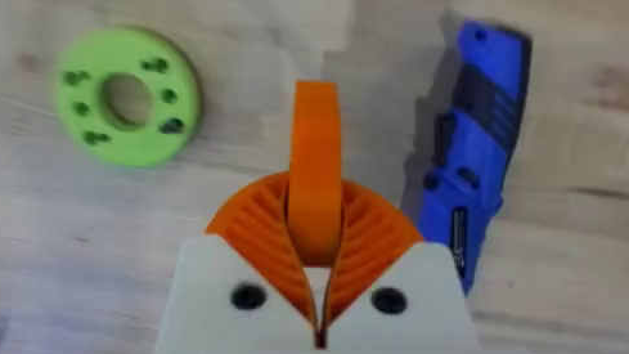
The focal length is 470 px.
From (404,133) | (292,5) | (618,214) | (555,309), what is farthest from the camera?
(555,309)

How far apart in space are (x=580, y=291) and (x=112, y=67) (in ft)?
1.273

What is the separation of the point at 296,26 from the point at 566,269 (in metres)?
0.281

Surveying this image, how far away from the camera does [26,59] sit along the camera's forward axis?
1.009 ft

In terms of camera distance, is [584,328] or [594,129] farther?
[584,328]

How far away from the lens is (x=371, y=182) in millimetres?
346

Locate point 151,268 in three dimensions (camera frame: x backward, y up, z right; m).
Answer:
(-0.367, -0.072, -0.128)

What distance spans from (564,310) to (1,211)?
44.8 cm

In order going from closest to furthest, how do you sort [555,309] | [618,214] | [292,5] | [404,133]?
1. [292,5]
2. [404,133]
3. [618,214]
4. [555,309]

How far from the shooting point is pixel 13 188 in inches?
13.45

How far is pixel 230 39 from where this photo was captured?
12.06 inches

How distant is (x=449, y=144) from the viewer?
306 millimetres

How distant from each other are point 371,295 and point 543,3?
0.269m

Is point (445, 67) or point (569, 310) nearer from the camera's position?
point (445, 67)

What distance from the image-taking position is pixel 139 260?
365 millimetres

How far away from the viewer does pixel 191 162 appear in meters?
0.337

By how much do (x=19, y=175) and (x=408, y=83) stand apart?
0.286m

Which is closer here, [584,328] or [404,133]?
[404,133]

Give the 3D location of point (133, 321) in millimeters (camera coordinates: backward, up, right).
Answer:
(-384, -118, -149)

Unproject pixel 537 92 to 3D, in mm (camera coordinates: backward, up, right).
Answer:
(-325, 58, 152)

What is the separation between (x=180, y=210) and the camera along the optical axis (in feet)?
1.150

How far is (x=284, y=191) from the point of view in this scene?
6.06 inches

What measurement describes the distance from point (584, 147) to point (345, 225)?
0.271m
